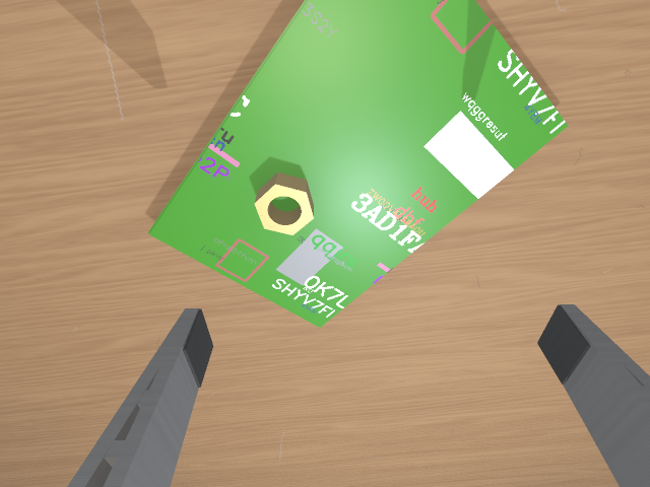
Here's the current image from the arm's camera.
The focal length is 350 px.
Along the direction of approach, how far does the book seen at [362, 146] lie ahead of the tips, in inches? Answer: Roughly 3 in
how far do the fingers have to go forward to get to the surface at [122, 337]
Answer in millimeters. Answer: Roughly 94 mm
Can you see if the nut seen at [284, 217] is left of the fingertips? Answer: Yes
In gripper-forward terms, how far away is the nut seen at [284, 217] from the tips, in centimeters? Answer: Roughly 8 cm
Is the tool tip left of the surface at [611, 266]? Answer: Yes
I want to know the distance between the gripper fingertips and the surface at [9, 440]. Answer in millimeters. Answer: Roughly 434 mm
